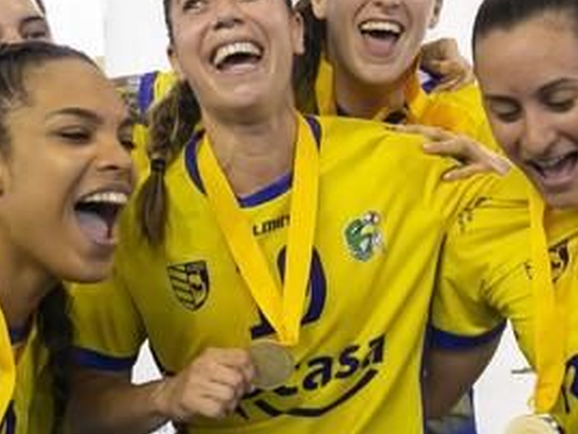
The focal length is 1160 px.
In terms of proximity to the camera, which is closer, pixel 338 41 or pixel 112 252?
pixel 112 252

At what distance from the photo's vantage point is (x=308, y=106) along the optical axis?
2.89 meters

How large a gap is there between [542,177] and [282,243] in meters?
0.50

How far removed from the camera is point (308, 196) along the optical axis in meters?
2.21

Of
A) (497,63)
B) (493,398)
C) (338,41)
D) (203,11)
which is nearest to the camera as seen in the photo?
(497,63)

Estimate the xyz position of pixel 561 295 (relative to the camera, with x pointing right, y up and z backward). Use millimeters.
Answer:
(447, -130, -1953)

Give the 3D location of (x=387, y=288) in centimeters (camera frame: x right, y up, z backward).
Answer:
(18, -14, -221)

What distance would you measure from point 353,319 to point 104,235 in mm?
490

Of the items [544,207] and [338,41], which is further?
[338,41]

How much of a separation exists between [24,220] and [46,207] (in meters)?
0.05

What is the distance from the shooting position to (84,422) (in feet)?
7.48

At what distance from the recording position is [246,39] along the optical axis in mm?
2355

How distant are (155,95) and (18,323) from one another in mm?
1032

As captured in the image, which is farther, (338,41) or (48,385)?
(338,41)

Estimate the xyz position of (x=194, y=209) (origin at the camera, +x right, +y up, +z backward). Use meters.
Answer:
(-0.18, 0.01, -2.24)

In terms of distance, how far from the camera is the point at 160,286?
88.6 inches

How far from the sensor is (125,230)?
2.27 metres

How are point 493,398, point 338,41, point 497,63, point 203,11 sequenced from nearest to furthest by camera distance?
point 497,63
point 203,11
point 338,41
point 493,398

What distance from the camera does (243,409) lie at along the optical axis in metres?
2.16

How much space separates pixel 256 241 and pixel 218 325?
18cm

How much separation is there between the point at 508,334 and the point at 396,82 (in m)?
2.73

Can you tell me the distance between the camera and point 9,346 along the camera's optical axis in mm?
1917

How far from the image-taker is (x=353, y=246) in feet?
7.25
